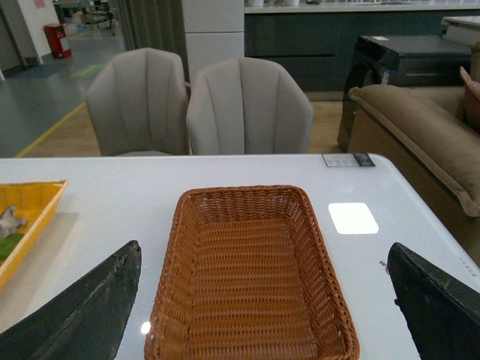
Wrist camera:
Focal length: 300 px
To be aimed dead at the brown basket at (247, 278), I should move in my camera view down.
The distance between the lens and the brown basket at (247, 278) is 0.479 metres.
